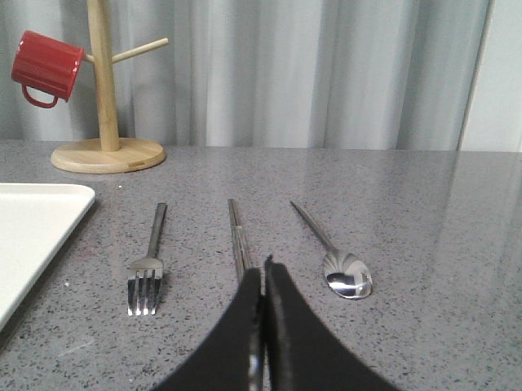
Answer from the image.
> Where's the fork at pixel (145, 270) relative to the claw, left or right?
Left.
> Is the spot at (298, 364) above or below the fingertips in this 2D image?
Below.
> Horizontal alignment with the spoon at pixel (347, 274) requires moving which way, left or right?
Right.
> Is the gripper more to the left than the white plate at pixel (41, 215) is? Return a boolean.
False
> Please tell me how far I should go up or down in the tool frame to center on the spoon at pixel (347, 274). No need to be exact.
Down: 10 cm.
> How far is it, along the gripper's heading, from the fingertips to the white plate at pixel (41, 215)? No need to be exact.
26 cm.
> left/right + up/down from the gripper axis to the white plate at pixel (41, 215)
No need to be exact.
Left: 22 cm / down: 9 cm.
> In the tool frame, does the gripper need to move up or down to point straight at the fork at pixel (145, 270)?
Down.
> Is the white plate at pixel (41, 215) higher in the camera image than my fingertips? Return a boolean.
True.
